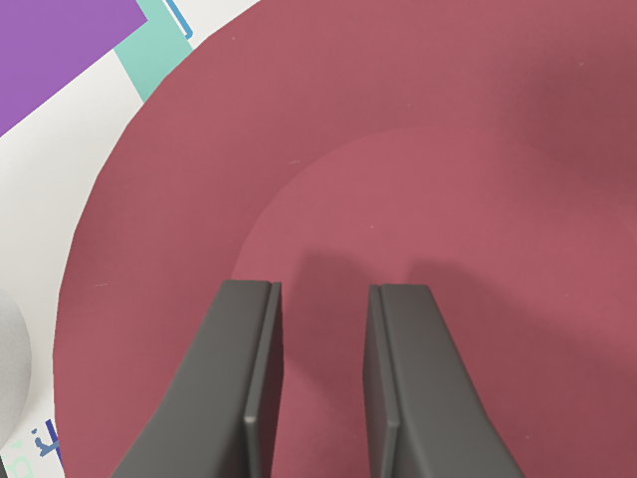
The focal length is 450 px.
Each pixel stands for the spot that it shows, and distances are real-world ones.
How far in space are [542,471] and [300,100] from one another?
0.10 meters

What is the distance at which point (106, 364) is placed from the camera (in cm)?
10.4

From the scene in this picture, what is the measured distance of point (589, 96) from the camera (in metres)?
0.09

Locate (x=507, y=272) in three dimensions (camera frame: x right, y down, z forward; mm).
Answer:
(40, 7, 96)

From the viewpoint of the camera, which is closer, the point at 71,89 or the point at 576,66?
the point at 576,66

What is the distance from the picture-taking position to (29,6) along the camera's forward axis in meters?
0.15

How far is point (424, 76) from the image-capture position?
0.336 feet

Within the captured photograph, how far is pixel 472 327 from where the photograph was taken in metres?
0.10

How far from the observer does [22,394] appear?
0.12 m

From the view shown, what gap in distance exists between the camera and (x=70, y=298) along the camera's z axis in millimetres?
105

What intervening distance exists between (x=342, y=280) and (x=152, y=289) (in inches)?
1.79

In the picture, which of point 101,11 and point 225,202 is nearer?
point 225,202

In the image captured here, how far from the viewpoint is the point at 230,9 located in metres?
0.13

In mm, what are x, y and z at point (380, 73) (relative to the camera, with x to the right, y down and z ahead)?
(14, -38, 104)

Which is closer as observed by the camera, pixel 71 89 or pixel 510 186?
pixel 510 186

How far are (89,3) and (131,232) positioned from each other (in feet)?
0.28

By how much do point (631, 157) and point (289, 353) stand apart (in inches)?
3.26
